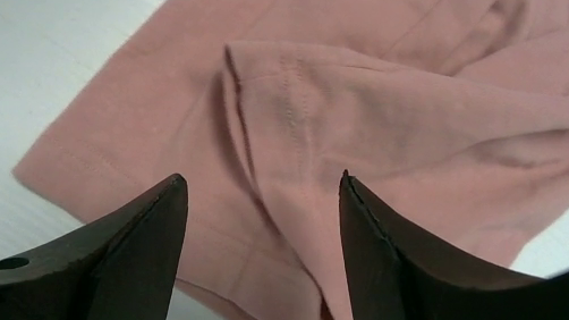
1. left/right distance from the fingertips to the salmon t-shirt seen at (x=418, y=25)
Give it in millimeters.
About 74 millimeters to the right, I think.
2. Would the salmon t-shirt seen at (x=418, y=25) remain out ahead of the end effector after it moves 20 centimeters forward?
no
